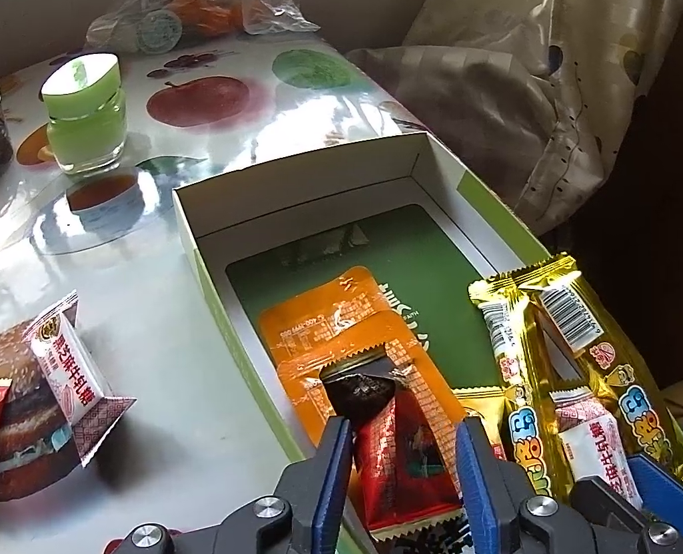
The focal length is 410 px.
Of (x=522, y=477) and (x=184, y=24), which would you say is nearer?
(x=522, y=477)

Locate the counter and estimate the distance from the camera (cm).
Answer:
(170, 345), 16.5 cm

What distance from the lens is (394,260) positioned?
208mm

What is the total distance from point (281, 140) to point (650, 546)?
0.28m

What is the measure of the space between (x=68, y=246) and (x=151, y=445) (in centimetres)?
12.3

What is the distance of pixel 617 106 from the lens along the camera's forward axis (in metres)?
0.44

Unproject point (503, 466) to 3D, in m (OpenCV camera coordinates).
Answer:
(0.038, 0.045, 0.085)

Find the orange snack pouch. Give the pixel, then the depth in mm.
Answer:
[333, 327], 168 mm

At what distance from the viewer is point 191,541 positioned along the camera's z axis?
6.8 centimetres

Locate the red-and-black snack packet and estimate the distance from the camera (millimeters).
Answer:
(404, 465), 115 millimeters

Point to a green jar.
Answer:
(84, 112)

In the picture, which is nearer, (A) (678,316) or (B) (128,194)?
(B) (128,194)

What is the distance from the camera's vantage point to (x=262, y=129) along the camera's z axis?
0.27 meters

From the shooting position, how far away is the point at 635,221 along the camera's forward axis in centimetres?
68.1

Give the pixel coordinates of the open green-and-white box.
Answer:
(297, 192)

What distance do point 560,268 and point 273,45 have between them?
1.151 ft

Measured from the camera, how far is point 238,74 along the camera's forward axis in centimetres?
31.8

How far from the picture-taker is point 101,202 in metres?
0.21

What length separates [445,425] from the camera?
0.13 metres

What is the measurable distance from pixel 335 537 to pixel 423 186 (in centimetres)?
21.1

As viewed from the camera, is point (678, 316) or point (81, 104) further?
point (678, 316)

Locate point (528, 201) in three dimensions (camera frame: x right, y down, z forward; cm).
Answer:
(25.0, -10.9, 51.0)
